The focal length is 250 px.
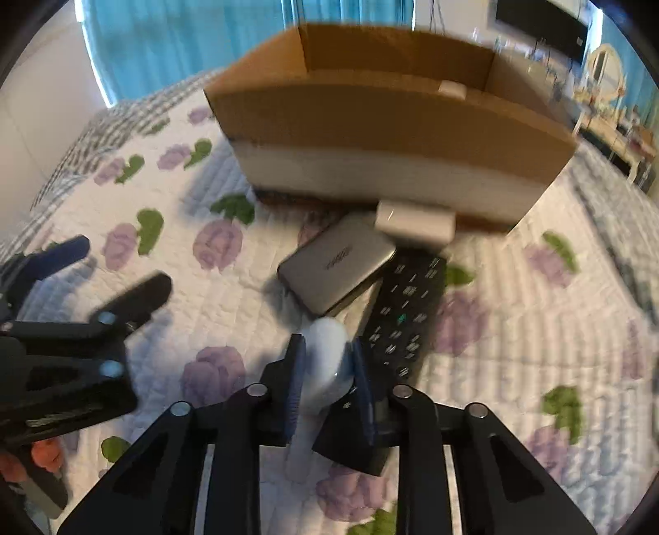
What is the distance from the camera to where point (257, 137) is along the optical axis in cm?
13.0

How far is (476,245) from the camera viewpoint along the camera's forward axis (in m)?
0.17

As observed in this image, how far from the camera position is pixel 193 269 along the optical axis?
7.19 inches

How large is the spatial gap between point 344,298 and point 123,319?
119mm

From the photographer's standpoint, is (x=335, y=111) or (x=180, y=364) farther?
(x=180, y=364)

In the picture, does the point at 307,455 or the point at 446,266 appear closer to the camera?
the point at 307,455

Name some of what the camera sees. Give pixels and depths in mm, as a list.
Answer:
- white case (325,358): 113 mm
- box (391,123): 109 mm
- remote (408,317): 148 mm

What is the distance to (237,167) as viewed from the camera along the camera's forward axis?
225mm

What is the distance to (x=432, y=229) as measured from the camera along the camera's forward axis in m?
0.15

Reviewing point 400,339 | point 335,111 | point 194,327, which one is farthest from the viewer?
point 194,327

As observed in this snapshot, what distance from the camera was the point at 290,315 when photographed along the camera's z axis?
164 millimetres

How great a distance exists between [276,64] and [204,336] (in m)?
0.24

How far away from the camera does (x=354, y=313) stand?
0.16 metres

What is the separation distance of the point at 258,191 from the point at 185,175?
0.347ft

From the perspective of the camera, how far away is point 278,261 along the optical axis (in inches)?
7.17

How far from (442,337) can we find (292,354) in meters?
0.10

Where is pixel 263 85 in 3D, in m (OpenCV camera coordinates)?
(-0.033, -0.095, 0.097)

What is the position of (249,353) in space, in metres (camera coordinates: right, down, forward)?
(-0.051, 0.050, 0.152)
